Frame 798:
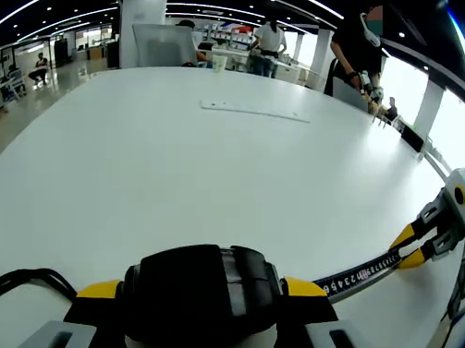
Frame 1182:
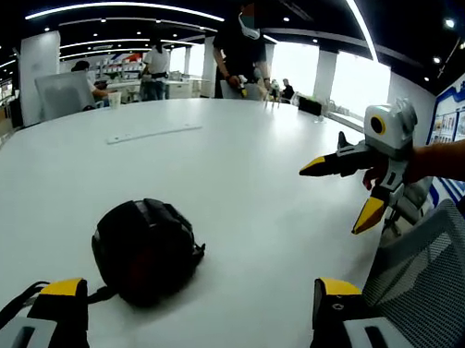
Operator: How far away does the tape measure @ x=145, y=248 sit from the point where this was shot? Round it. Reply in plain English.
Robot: Somewhere near 12 cm.
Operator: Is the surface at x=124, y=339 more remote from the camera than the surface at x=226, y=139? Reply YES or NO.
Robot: NO
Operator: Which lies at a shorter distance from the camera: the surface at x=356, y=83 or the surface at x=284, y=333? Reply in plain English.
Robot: The surface at x=284, y=333, I think.
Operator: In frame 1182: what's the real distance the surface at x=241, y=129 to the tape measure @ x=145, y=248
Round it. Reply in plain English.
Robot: I get 62 cm.
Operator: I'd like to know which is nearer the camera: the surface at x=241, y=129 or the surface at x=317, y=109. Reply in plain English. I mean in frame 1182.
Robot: The surface at x=241, y=129 is nearer the lens.
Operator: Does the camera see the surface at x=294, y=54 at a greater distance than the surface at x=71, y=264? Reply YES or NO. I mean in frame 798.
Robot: YES
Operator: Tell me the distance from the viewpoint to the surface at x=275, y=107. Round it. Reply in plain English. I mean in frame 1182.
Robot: 147 cm from the camera.
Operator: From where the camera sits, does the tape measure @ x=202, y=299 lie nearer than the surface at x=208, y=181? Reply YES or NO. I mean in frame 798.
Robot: YES
